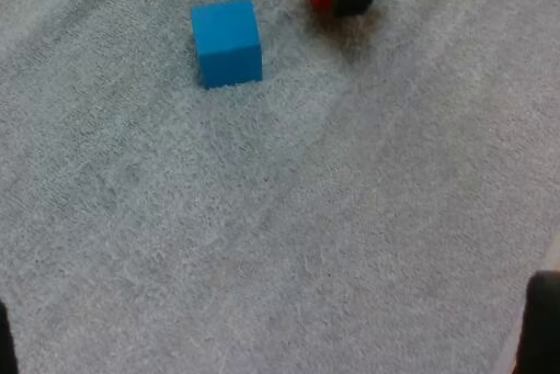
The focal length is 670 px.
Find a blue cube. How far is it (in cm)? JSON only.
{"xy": [225, 27], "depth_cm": 39.3}
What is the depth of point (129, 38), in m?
0.431
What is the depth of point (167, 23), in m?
0.432
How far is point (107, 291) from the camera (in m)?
0.362
